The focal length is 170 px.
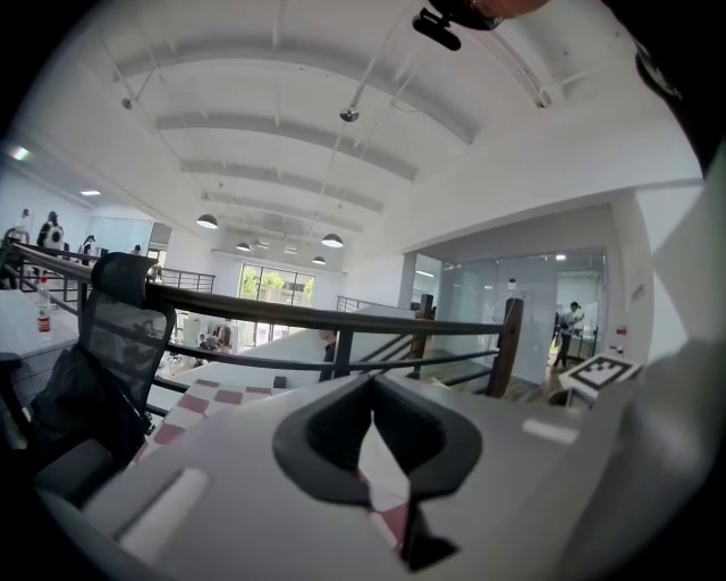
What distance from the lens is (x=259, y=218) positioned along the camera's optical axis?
4709 mm

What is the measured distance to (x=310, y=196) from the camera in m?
3.928

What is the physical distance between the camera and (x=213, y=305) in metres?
0.478

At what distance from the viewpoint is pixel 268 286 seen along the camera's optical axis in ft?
16.297

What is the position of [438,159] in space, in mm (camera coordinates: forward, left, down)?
(2436, -1274, -2300)

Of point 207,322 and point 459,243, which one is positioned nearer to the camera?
point 459,243

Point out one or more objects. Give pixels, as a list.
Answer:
- cloth (193, 405)

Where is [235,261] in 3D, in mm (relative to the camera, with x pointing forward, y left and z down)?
(4808, 4283, -953)

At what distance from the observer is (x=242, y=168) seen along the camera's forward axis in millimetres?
2977

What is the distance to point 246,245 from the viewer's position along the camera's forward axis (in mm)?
4835

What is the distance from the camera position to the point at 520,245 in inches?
96.28

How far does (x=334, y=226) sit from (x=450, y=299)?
12.877 ft

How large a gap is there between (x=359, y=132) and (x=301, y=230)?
3.719 m

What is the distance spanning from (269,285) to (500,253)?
6.220m

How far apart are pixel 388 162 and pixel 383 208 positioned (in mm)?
1478

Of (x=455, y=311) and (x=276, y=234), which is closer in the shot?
(x=455, y=311)

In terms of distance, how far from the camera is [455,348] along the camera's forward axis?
12.824 feet

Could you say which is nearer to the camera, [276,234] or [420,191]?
[420,191]
